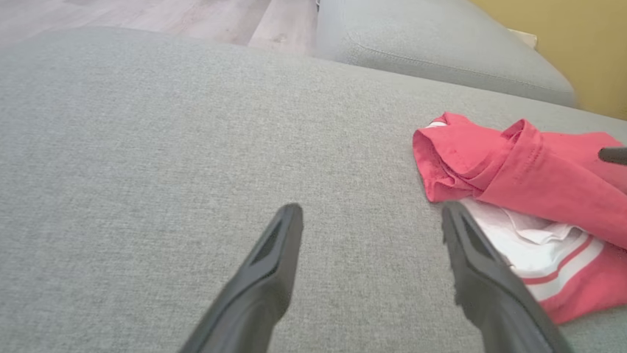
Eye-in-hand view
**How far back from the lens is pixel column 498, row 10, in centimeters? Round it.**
About 120 centimeters.

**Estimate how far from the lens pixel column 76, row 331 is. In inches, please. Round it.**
7 inches from the camera.

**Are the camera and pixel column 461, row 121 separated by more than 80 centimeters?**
no

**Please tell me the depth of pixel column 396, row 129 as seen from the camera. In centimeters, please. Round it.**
Depth: 33 centimeters.

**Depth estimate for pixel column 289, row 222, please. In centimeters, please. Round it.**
Close to 10 centimeters.

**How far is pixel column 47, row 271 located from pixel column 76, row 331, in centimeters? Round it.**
Roughly 4 centimeters.

